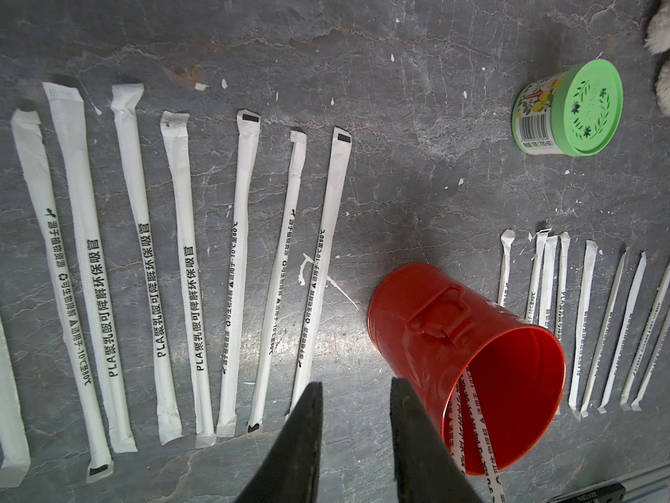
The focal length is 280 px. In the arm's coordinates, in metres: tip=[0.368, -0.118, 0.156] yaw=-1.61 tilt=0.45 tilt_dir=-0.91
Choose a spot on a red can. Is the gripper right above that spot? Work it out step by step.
Red can: at (438, 329)
Spot straight below the gripper: (296, 275)
Gap right in the picture: about 0.073 m
Gap up in the picture: about -0.015 m
Picture right, in the arm's axes = (cos(yaw), sin(yaw)) = (cos(-1.61), sin(-1.61)) = (-0.039, -0.999)
Picture up, in the arm's axes = (-sin(yaw), cos(yaw)) = (0.999, -0.039)
Move = gap right * picture right + gap up * picture up = 0.073 * (-0.039, -0.999) + (-0.015) * (0.999, -0.039) = (-0.018, -0.072) m
Goal = tip + move = (0.368, -0.118) + (-0.018, -0.072) = (0.350, -0.190) m
Distance to move = sqrt((-0.018)^2 + (-0.072)^2) = 0.074 m
Lined up (within 0.02 m)? 0.074 >= 0.02, so no
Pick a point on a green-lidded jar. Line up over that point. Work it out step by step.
Green-lidded jar: at (566, 112)
Spot straight below the gripper: (296, 275)
Gap right in the picture: about 0.204 m
Gap up in the picture: about 0.118 m
Picture right, in the arm's axes = (cos(yaw), sin(yaw)) = (cos(-1.61), sin(-1.61)) = (-0.039, -0.999)
Picture up, in the arm's axes = (-sin(yaw), cos(yaw)) = (0.999, -0.039)
Move = gap right * picture right + gap up * picture up = 0.204 * (-0.039, -0.999) + 0.118 * (0.999, -0.039) = (0.110, -0.208) m
Goal = tip + move = (0.368, -0.118) + (0.110, -0.208) = (0.478, -0.326) m
Distance to move = sqrt(0.110^2 + (-0.208)^2) = 0.235 m
Lined up to begin with (within 0.02 m)? 0.235 >= 0.02, so no
